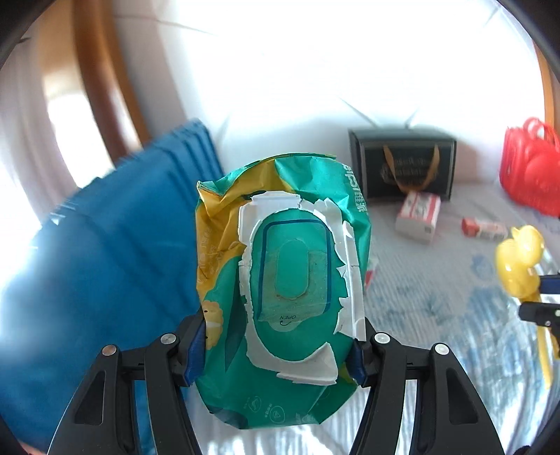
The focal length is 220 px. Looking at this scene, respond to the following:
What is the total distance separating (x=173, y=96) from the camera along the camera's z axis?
0.511 metres

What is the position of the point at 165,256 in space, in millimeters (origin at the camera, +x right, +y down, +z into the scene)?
(-133, 21, 234)

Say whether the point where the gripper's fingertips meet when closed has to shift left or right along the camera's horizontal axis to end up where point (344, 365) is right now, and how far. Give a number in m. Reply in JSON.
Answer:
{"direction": "right", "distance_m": 0.031}

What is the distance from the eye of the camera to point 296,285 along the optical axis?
0.306 feet

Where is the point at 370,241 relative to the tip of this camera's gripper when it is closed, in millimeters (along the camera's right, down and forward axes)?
(201, -31, 298)

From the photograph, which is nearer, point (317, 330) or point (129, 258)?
point (317, 330)

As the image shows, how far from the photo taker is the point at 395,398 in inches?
1.76

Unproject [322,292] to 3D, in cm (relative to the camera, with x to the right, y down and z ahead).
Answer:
(2.0, 2.3, 9.0)

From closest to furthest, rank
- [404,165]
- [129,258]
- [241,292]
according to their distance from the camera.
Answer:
[241,292], [129,258], [404,165]

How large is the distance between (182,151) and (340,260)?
12.65 inches

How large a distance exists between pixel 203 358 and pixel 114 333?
0.127 metres

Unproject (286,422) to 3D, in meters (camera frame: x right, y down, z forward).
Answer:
(0.005, 0.089, 0.077)

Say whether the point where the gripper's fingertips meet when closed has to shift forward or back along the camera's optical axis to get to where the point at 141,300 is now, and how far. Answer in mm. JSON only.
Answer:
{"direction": "forward", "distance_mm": 51}

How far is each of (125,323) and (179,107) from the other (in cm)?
64.3

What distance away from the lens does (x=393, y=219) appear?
461 millimetres

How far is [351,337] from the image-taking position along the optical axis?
3.16 inches

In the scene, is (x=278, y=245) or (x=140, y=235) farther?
(x=140, y=235)

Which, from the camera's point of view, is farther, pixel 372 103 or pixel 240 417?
pixel 372 103

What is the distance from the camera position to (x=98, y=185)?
0.516 ft

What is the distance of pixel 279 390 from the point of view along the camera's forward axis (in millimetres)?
76

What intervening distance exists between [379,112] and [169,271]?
0.611m

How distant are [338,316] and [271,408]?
53 millimetres

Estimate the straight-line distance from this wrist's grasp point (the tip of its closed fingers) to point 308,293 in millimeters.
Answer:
43

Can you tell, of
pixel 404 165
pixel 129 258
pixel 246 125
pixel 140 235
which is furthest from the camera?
pixel 246 125

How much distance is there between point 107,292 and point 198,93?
0.607 m

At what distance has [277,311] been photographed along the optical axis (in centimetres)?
9.0

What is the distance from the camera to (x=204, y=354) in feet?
0.269
